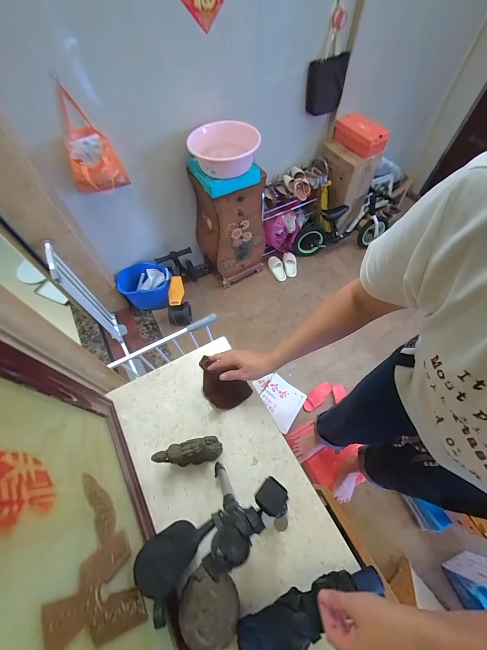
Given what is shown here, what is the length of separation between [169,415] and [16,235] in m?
1.25

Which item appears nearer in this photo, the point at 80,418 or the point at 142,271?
the point at 80,418

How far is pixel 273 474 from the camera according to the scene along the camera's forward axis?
1.939 feet

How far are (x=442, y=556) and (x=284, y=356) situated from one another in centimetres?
152.5

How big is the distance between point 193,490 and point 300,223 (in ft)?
6.49

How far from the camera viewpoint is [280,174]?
1751mm

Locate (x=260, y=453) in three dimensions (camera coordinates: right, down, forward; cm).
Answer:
(4.0, 30.0, 61.1)

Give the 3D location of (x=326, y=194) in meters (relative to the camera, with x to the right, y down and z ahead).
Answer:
(0.592, -0.935, 1.871)

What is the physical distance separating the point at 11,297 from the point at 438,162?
9.298ft

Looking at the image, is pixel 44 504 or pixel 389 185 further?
pixel 389 185

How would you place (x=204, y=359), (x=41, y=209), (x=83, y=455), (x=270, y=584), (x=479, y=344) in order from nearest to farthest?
(x=479, y=344) < (x=83, y=455) < (x=270, y=584) < (x=204, y=359) < (x=41, y=209)

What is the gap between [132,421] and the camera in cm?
64.8

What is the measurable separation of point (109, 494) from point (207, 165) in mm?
1345

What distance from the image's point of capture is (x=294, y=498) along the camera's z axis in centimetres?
56.6

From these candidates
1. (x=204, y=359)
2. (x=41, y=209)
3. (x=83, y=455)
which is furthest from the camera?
(x=41, y=209)

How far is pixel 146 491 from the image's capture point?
22.75 inches

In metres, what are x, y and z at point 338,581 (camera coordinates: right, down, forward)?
(0.173, 0.466, 0.476)

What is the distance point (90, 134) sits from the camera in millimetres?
1106

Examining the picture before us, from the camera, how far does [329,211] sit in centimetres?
188.8

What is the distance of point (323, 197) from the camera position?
1.91m

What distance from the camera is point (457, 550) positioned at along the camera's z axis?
125.7 centimetres

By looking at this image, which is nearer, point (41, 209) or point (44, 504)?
point (44, 504)

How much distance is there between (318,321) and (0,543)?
0.50 m
